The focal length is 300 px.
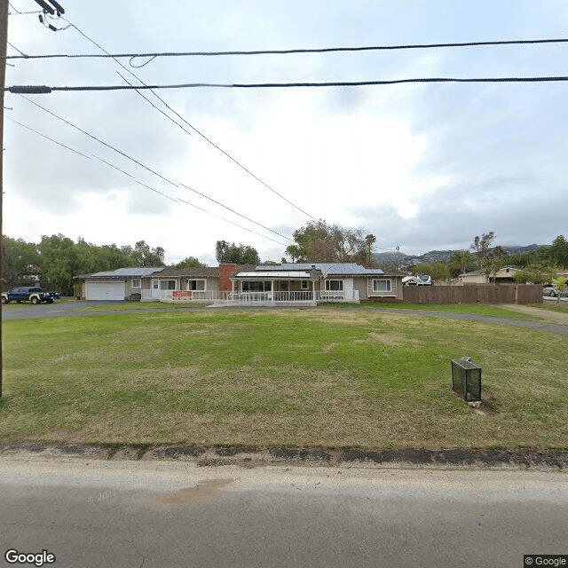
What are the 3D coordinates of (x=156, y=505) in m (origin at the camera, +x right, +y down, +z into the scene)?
(-1.21, 2.10, 2.83)

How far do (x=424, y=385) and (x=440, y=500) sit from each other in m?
3.17

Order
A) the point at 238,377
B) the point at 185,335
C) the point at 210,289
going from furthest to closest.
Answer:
the point at 210,289
the point at 185,335
the point at 238,377

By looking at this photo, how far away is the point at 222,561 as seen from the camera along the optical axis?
2.21 metres

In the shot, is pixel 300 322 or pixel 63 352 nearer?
pixel 63 352

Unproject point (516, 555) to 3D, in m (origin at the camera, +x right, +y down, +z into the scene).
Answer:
(1.75, 2.05, 2.25)

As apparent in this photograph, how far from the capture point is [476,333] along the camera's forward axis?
465 inches

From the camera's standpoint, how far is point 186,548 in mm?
2346

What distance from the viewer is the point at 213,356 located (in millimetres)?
8062

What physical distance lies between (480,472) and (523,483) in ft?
1.22

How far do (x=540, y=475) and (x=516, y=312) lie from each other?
20.7m

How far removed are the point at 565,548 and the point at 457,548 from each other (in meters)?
0.84

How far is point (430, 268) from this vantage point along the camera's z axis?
218ft

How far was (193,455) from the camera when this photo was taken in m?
3.65

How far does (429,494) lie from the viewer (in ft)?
9.64

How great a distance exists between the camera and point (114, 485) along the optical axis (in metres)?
3.14

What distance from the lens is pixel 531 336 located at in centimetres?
1130

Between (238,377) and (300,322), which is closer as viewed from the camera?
(238,377)

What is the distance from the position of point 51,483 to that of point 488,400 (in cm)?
626

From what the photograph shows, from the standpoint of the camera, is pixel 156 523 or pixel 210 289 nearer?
pixel 156 523

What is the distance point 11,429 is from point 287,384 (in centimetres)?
433

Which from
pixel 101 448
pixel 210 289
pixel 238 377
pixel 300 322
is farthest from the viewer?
pixel 210 289

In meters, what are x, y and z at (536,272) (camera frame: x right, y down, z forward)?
(28.30, -1.24, 33.47)
